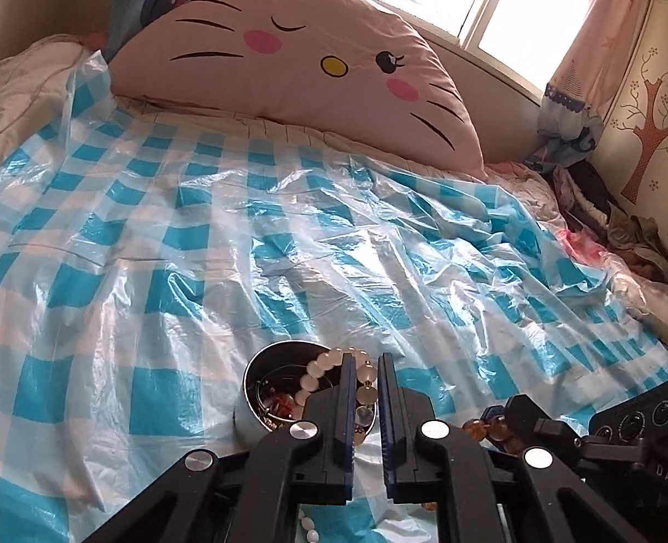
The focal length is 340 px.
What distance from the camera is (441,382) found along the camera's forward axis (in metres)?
0.30

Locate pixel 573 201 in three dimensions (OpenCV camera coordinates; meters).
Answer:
(0.970, -0.293, 1.111)

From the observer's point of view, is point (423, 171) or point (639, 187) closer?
point (423, 171)

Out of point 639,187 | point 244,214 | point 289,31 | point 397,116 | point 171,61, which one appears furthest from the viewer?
point 639,187

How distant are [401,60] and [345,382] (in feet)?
3.13

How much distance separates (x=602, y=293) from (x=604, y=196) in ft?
2.47

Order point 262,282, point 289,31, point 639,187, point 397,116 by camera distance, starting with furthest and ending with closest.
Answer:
point 639,187, point 397,116, point 289,31, point 262,282

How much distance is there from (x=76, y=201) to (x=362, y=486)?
46.1cm

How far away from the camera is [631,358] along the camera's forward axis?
1.512 ft

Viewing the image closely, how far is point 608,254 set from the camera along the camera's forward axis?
33.34 inches

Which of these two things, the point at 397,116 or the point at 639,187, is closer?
the point at 397,116

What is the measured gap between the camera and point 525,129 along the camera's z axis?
3.977 feet

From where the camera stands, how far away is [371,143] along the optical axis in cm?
85.6

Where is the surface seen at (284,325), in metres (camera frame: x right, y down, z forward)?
(-0.048, 0.052, 0.326)

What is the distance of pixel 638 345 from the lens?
52.4cm

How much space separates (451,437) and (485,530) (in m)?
0.03

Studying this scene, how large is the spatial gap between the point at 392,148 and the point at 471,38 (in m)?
0.75

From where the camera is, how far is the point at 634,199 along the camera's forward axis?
3.600 feet

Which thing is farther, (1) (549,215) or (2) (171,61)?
(1) (549,215)

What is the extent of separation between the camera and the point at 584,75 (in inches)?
36.58

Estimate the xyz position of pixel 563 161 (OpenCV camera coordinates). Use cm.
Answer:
(100.6, -49.8, 119.3)

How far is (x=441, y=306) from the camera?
40.5 centimetres

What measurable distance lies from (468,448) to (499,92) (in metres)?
1.43
